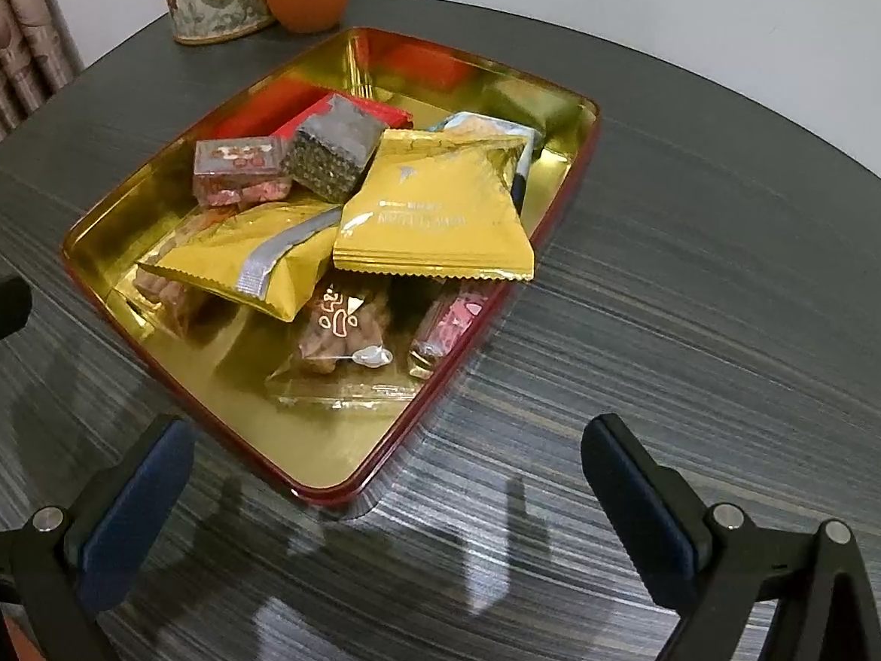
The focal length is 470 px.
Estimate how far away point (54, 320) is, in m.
0.208
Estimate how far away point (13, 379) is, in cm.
18.6
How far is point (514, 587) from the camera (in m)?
0.137
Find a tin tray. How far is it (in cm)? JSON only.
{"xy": [324, 454], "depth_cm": 16.6}
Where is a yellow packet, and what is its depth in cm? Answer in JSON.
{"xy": [433, 209], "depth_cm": 16.5}
